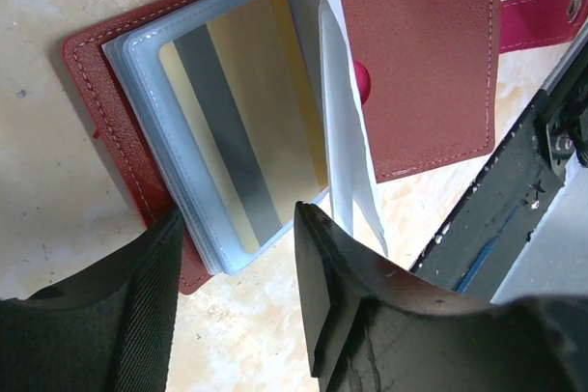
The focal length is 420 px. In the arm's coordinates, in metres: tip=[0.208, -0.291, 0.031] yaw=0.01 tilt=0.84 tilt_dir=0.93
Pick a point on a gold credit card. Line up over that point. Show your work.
Gold credit card: pixel (253, 121)
Where the gripper would land: (236, 210)
Gap right in the image ~ 0.006 m
Gap up in the image ~ 0.033 m
Image right, in the arm's axes = (cos(yaw), sin(yaw)) = (cos(0.01), sin(0.01)) = (1.000, 0.010)
Image up, in the arm's axes = (-sin(yaw), cos(yaw)) = (-0.010, 1.000)
Move = gap right * image right + gap up * image up = 0.006 * (1.000, 0.010) + 0.033 * (-0.010, 1.000) = (0.006, 0.033) m
Target = tip + move = (0.208, -0.291) + (0.006, 0.033) = (0.214, -0.258) m
Length of the move = sqrt(0.006**2 + 0.033**2) = 0.034 m
Lined up already (within 0.02 m)? 0.034 >= 0.02, so no
